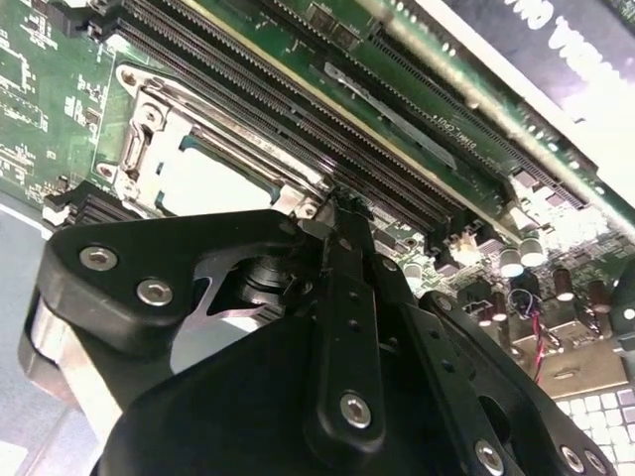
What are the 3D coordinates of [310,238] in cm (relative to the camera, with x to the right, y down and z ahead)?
(-0.2, 0.1, 12.6)

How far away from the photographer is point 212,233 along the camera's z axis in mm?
94

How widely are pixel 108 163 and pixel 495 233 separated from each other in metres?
0.162

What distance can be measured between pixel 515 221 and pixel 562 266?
0.050m

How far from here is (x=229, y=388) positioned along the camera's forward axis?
0.064 meters

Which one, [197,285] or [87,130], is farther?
[87,130]

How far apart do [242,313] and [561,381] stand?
0.145 meters

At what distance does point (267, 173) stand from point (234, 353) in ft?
0.309

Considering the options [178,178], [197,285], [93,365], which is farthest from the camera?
[178,178]

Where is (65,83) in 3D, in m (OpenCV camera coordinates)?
(-0.095, -0.058, 0.148)

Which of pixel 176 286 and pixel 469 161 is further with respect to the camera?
pixel 469 161

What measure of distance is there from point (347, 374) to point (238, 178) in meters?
0.103

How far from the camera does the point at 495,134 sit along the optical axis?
0.377 ft

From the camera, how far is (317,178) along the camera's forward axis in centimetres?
15.2

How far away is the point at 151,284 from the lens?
7.2cm

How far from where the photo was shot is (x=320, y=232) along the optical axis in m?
0.132

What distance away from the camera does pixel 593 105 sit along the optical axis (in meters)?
0.046

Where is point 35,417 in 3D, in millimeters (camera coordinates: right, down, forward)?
(-125, 81, 173)

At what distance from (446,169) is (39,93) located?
0.157m

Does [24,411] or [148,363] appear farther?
[24,411]

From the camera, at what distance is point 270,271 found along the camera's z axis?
11.3 centimetres

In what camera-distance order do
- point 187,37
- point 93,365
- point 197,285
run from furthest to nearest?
1. point 187,37
2. point 197,285
3. point 93,365

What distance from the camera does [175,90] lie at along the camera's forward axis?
137mm
